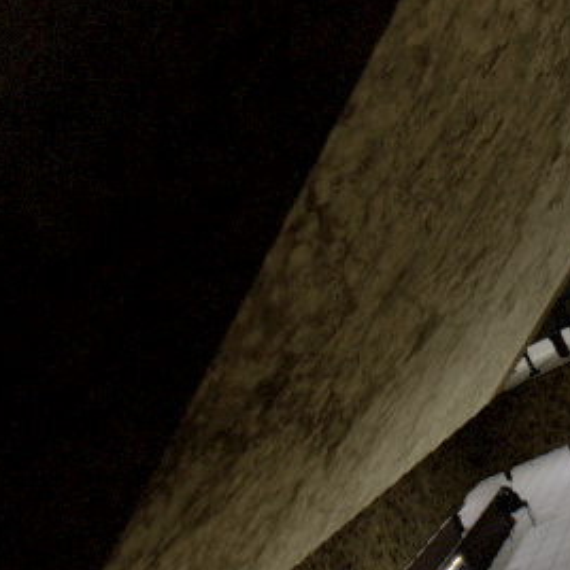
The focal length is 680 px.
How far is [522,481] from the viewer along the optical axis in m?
17.3

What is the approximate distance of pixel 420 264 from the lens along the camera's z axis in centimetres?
109

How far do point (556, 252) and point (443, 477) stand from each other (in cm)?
115

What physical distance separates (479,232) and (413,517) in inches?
61.8

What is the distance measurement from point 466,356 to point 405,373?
0.52m

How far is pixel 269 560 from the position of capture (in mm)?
1409

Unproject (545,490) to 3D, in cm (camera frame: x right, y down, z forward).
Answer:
(604, 471, 1531)

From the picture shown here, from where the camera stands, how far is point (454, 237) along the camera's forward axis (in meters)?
1.15

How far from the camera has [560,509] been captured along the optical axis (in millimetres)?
13374

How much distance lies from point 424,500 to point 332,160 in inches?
86.9

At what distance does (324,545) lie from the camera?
2.10m

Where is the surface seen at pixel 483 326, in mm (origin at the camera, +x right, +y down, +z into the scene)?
(555, 113, 1831)

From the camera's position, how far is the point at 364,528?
2.28 m

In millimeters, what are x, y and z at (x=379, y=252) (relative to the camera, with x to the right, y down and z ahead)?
(134, -47, 926)

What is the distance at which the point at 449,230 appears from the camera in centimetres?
111

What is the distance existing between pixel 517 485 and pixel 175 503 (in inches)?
707

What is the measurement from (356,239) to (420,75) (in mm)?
221

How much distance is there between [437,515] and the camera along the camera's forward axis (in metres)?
2.64
